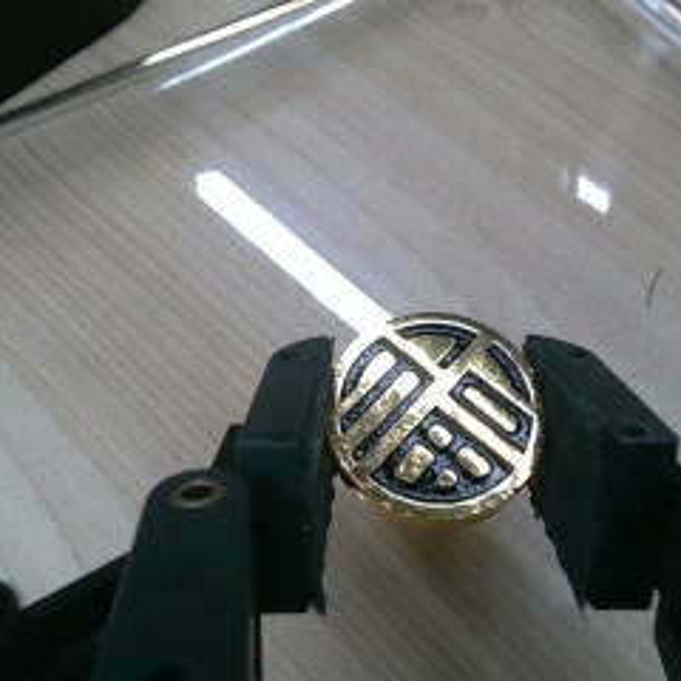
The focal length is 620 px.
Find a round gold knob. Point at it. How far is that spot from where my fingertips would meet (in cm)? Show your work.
Where the fingertips would meet: pixel (422, 376), depth ≈ 11.2 cm
Round gold knob: pixel (435, 424), depth ≈ 9.0 cm
Forward = object depth − fingertip depth = 9.0 − 11.2 = -2.2 cm
Right of the fingertips ≈ 0.0 cm
Down from the fingertips ≈ 0.6 cm
Distance = √(forward² + right² + down²) = √((-2.2)² + 0.0² + 0.6²) = 2.3 cm
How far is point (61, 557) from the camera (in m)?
0.125
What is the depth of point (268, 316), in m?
0.145
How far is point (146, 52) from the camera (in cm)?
18.0
